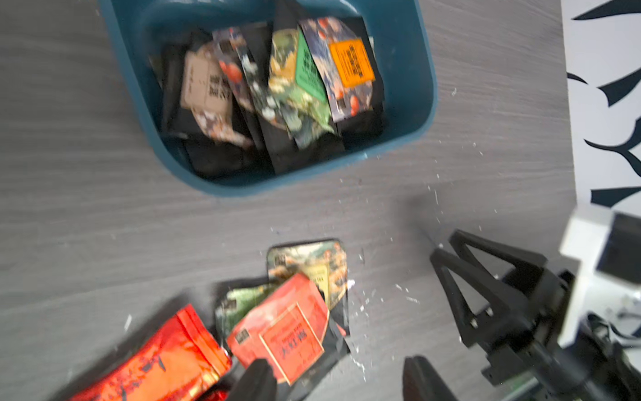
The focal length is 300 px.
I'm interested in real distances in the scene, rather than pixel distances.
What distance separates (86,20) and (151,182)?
10.9 centimetres

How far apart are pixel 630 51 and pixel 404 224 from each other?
571mm

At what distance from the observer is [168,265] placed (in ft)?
0.752

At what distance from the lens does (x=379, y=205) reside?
326 mm

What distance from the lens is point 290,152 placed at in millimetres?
238

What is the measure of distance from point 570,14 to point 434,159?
522mm

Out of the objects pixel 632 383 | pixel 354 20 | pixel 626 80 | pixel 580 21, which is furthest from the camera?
pixel 580 21

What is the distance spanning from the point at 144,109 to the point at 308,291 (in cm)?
17.0

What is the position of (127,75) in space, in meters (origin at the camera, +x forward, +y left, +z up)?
(0.164, 0.101, 0.061)

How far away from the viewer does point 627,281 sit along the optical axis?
0.573ft

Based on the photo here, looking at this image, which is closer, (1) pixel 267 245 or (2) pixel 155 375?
(2) pixel 155 375

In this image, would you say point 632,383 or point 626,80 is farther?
point 626,80

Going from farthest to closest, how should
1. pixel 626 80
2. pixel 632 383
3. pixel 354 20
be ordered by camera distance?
pixel 626 80 > pixel 354 20 > pixel 632 383

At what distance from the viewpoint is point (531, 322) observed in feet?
0.684

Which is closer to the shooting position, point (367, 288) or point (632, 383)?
point (632, 383)

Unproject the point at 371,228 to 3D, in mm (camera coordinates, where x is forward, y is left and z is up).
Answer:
(319, -55, -28)

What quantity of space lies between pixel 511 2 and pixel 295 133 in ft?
1.571

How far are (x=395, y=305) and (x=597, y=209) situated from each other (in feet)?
0.658

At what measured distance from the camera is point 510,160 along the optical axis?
45.2cm

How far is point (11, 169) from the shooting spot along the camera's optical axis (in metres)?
0.193

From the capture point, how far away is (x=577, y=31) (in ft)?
1.937

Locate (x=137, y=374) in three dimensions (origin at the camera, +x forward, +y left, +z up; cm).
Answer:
(19.9, 11.8, -10.6)

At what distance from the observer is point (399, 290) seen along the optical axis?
33.2 cm
